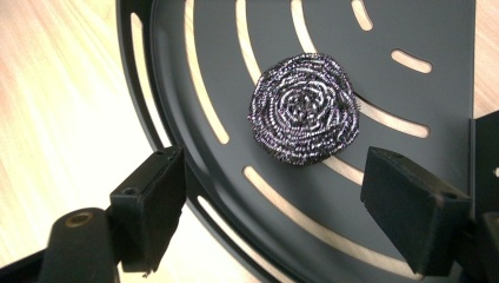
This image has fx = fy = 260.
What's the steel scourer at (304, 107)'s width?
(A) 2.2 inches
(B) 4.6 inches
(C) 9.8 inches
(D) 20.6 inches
A
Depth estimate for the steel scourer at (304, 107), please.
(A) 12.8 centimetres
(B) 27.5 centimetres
A
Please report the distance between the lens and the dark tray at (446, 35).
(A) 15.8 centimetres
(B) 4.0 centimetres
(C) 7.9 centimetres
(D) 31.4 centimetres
A
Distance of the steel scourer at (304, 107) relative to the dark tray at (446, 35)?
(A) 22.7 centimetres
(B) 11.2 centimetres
B
